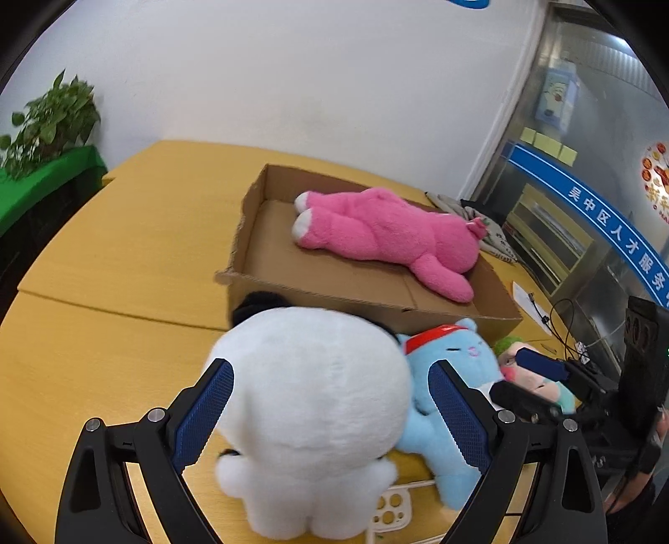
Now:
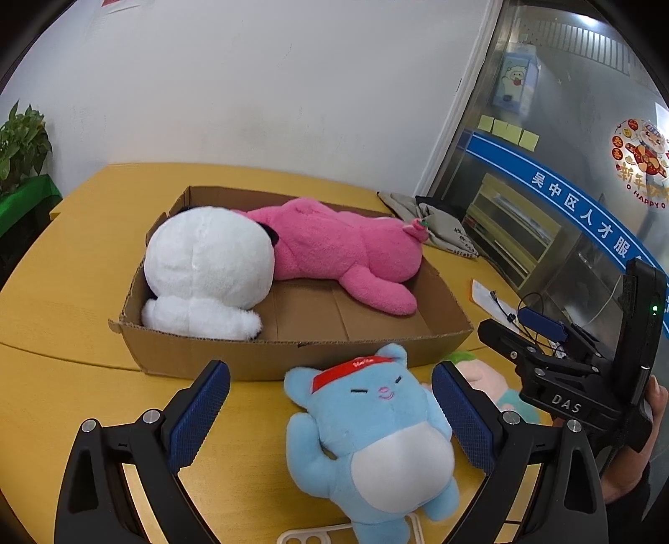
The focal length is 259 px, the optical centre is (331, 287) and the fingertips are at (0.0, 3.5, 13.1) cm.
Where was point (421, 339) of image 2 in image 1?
[487, 319]
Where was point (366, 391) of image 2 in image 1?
[459, 349]
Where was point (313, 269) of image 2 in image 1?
[392, 252]
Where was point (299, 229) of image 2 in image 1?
[382, 215]
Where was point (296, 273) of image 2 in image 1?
[375, 254]
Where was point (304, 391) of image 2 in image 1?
[402, 351]
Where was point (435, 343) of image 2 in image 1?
[494, 325]
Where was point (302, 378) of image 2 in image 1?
[400, 340]
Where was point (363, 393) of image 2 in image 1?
[457, 351]
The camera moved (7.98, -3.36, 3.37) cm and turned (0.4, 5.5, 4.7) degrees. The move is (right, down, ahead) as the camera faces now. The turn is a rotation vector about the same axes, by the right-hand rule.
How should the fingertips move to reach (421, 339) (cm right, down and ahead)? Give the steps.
Same point in image 1: (487, 319)
Lens distortion: too large to triangulate
Depth ≈ 29.2 cm
Right of the camera ≈ 10.7 cm
Down from the camera ≈ 6.2 cm
Offset = (right, down, depth) - fingertips = (10.7, 6.2, 29.2) - (0.0, 3.5, 13.1) = (10.7, 2.7, 16.1) cm
If I closed now, would that point be between the fingertips? no
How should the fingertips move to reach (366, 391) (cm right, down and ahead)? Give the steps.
Same point in image 1: (459, 349)
Lens distortion: too large to triangulate
Depth ≈ 20.4 cm
Right of the camera ≈ 3.0 cm
Down from the camera ≈ 8.7 cm
Offset = (right, down, depth) - fingertips = (3.0, 8.7, 20.4) - (0.0, 3.5, 13.1) = (3.0, 5.2, 7.3) cm
If I closed now, would that point be between the fingertips? no
